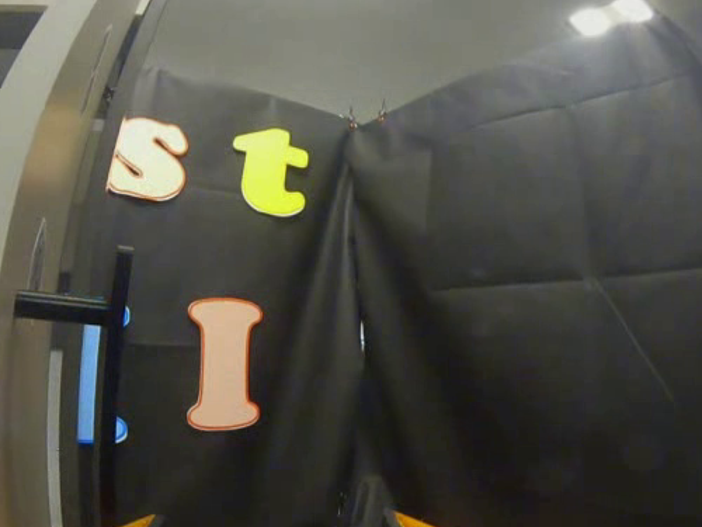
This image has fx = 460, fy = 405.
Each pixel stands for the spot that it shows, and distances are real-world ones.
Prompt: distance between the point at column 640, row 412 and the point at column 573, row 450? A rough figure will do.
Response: 12 cm or so.

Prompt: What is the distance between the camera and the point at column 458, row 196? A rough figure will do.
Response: It's about 82 cm away.

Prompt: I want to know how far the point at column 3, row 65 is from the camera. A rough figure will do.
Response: Close to 39 cm.

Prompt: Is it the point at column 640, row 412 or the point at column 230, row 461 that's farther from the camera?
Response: Probably the point at column 230, row 461.

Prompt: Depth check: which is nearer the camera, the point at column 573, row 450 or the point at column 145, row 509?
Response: Going with the point at column 573, row 450.

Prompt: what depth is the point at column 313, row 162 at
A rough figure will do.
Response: Roughly 119 cm from the viewpoint.

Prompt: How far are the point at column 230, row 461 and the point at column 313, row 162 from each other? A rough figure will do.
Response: roughly 88 cm

